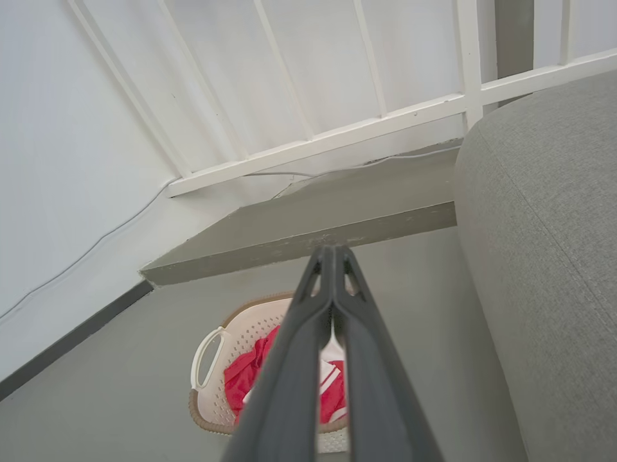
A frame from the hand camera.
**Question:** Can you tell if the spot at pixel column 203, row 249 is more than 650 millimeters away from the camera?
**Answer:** yes

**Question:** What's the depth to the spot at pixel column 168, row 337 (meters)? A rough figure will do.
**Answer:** 0.82 meters

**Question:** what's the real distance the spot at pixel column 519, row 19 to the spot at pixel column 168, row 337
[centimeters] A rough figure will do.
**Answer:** 121 centimeters

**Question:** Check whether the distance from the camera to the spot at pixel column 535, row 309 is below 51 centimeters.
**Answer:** yes

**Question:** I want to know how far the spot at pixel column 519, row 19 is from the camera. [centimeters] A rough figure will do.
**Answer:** 76 centimeters

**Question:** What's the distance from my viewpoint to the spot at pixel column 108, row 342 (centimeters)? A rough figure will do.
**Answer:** 90 centimeters

